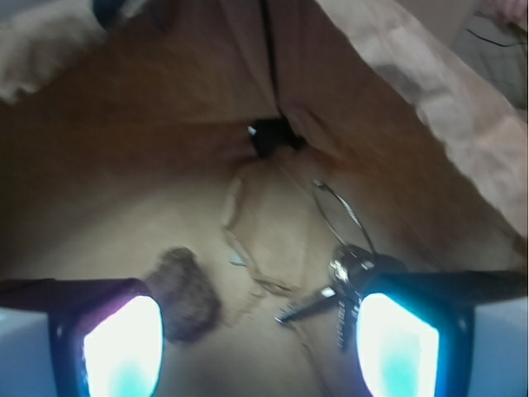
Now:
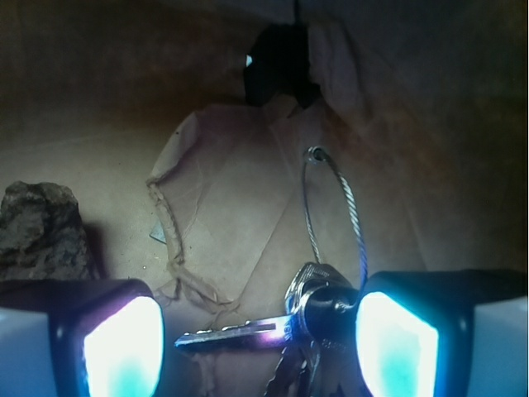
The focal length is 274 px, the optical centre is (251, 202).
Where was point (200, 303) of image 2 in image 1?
[281, 292]
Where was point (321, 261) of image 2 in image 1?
[345, 244]
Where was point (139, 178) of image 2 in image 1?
[210, 229]
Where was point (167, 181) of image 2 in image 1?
[234, 225]
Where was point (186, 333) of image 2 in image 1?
[281, 312]
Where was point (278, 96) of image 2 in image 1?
[279, 147]
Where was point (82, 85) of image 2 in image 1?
[152, 182]
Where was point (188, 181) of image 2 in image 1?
[243, 221]
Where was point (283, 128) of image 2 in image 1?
[289, 166]
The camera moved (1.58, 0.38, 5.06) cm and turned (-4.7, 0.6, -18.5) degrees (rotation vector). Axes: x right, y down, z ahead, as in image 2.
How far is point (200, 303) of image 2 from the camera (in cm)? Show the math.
Match in image 1: (281, 292)
Lens distortion: small
Without the rotation = (281, 292) rotated by (4.7, -0.6, 18.5) degrees = (252, 272)
Disparity in x = 252 − 200 = 52 px
Pixels from centre = 252 − 251 = 1 px
Depth = (focal length × move right − pixels from centre × move ahead) / disparity = (274 × 1.58 − 1 × 5.06) / 52 = (432.92 − 5.06) / 52 = 427.86 / 52 = 8.2 cm
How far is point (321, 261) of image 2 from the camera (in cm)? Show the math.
Match in image 1: (345, 244)
Lens distortion: small
Without the rotation = (345, 244) rotated by (4.7, -0.6, 18.5) degrees = (326, 248)
Disparity in y = 248 − 261 = -13 px
Pixels from centre = 248 − 202 = 46 px
Depth = (focal length × move down − pixels from centre × move ahead) / disparity = (274 × 0.38 − 46 × 5.06) / (-13) = (104.12 − 232.76) / (-13) = -128.64 / (-13) = 9.9 cm
